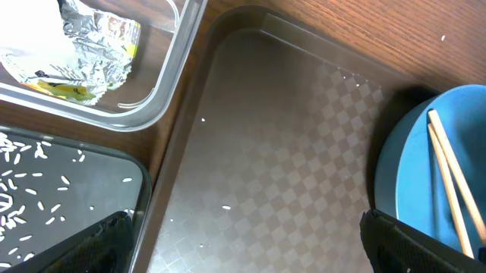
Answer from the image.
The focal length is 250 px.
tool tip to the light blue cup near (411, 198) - 25.0 centimetres
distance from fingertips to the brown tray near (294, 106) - 15.6 centimetres
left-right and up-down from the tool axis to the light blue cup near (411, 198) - 18.1 centimetres right, 10.4 centimetres down
